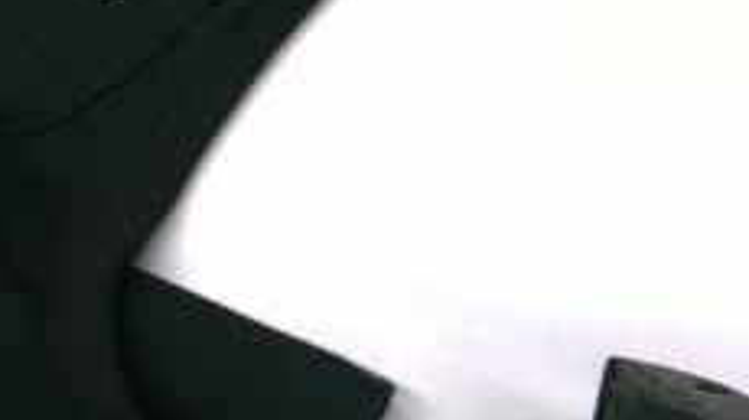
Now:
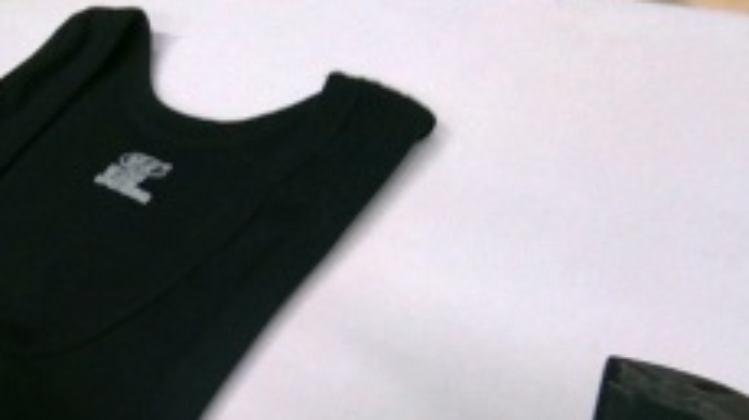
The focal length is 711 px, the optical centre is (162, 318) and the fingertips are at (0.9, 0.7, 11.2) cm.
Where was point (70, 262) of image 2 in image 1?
[44, 50]
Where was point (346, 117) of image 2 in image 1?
out of view
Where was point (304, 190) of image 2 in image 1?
out of view
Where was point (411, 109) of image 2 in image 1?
out of view
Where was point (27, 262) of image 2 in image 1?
out of view
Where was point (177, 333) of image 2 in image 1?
[165, 92]
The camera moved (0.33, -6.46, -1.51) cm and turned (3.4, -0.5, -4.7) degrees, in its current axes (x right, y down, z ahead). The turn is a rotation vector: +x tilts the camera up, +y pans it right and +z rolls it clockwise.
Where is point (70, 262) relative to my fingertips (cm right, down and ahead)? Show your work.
Match in image 1: (44, 50)
Lens distortion: small
With the camera's turn undone = (44, 50) rotated by (-3.4, 0.5, 4.7) degrees = (73, 89)
Parallax in y = 89 − 262 = -173 px
Pixels from centre = 89 − 318 = -229 px
Depth = (focal length × move down − pixels from centre × move ahead) / parallax = (711 × (-6.46) − (-229) × (-1.51)) / (-173) = (-4593.06 − 345.79) / (-173) = -4938.85 / (-173) = 28.5 cm
Right of the camera = (x − centre x) × depth / focal length = (70 − 162) × 28.5 / 711 = -3.7 cm
Down from the camera = (y − centre y) × depth / focal length = (262 − 318) × 28.5 / 711 = -2.2 cm
Offset = (right, down, depth) − fingertips = (-3.7, -2.2, 28.5) − (0.9, 0.7, 11.2) = (-4.6, -2.9, 17.3) cm
Would closing now pinch that exact spot? no
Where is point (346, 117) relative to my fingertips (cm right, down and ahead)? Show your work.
Match in image 1: out of view, so can't triangulate
Depth by eye ≈ 28.8 cm
Right of the camera = (x − centre x) × depth / focal length = (346 − 162) × 28.8 / 711 = 7.5 cm
Down from the camera = (y − centre y) × depth / focal length = (117 − 318) × 28.8 / 711 = -8.1 cm
Offset = (right, down, depth) − fingertips = (7.5, -8.1, 28.8) − (0.9, 0.7, 11.2) = (6.6, -8.8, 17.6) cm
Would closing now pinch that exact spot? no
